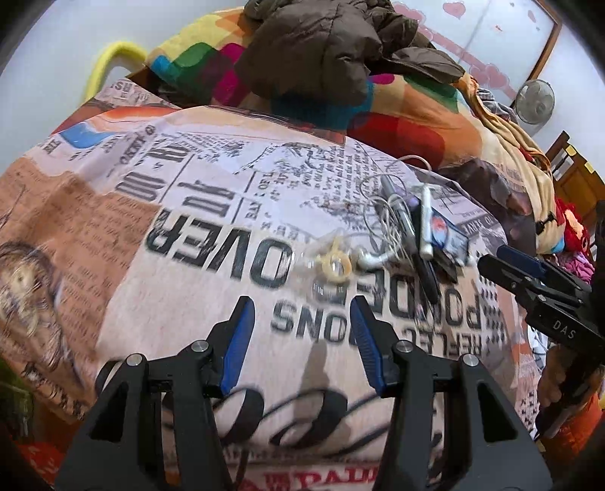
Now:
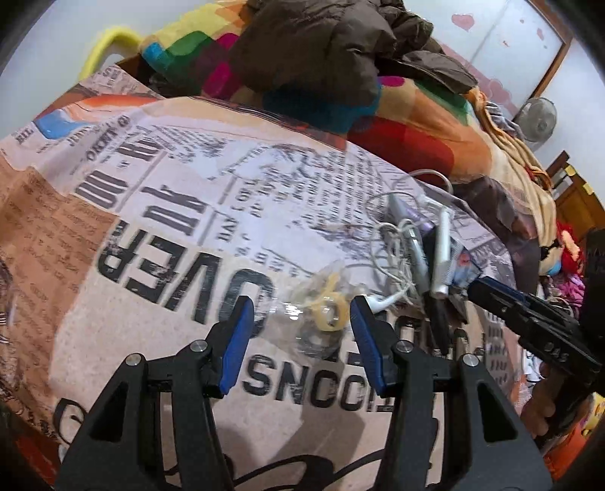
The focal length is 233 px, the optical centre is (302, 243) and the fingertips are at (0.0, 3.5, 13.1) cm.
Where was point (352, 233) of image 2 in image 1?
[352, 210]
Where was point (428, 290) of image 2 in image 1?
[416, 252]
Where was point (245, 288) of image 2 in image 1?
[270, 253]
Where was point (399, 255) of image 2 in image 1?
[390, 223]
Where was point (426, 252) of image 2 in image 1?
[414, 222]
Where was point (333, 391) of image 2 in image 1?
[343, 330]
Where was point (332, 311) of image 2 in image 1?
[339, 267]
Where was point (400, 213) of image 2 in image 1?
[390, 190]
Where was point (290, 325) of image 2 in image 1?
[306, 278]
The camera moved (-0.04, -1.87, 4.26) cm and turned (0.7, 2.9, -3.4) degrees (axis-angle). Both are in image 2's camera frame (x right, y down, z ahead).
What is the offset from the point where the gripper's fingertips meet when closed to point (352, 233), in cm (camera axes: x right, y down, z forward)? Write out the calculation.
Match in image 1: (352, 210)
Lens distortion: too large to triangulate
Depth ≈ 17.2 cm
Right of the camera = (x − centre x) × depth / focal length = (352 − 302) × 17.2 / 233 = 3.7 cm
Down from the camera = (y − centre y) × depth / focal length = (233 − 243) × 17.2 / 233 = -0.7 cm
From the fingertips = (right, down, depth) − fingertips = (3.7, -0.7, 17.2) − (0.0, 3.5, 13.1) = (3.7, -4.2, 4.1) cm
Between the fingers? no
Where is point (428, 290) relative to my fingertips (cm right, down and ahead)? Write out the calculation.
Match in image 1: (416, 252)
Lens distortion: too large to triangulate
Depth ≈ 13.6 cm
Right of the camera ≈ 8.3 cm
Down from the camera ≈ 3.1 cm
From the fingertips = (right, down, depth) − fingertips = (8.3, 3.1, 13.6) − (0.0, 3.5, 13.1) = (8.3, -0.4, 0.5) cm
Between the fingers? no
